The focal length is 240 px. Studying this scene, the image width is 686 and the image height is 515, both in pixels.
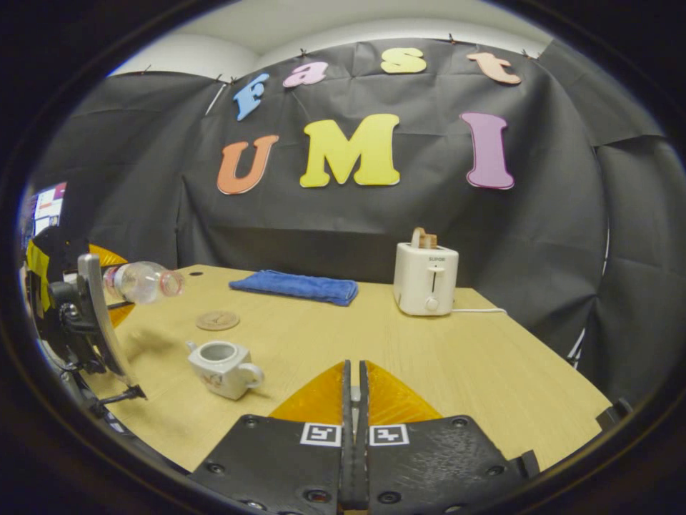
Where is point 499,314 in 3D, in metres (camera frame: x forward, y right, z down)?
(0.452, 0.388, 0.159)

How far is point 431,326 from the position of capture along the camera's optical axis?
426 mm

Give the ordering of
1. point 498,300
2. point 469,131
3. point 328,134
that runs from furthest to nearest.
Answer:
1. point 328,134
2. point 498,300
3. point 469,131

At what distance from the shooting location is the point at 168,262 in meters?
0.87

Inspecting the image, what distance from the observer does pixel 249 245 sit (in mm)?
864

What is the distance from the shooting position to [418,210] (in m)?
0.66

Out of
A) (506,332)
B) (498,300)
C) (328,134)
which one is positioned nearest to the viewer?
(506,332)

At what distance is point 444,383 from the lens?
0.23 metres

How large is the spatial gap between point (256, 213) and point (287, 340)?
25.55 inches

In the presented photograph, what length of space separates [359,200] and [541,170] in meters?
0.63

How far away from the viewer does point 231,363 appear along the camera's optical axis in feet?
0.62

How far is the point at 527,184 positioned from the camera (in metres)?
0.49

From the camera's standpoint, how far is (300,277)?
2.312 feet

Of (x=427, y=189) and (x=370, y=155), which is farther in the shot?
(x=370, y=155)

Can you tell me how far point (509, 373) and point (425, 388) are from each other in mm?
137

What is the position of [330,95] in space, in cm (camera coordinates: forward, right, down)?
(72.4, -6.8, -77.0)

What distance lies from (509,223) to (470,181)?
0.629ft

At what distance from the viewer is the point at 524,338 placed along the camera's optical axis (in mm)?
313

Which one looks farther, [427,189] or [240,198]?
[240,198]

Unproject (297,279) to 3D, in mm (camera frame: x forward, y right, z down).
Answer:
(685, -139, 75)

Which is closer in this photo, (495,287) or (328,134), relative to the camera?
(495,287)

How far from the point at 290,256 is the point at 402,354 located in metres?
0.60

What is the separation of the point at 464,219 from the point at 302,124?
74.7 cm
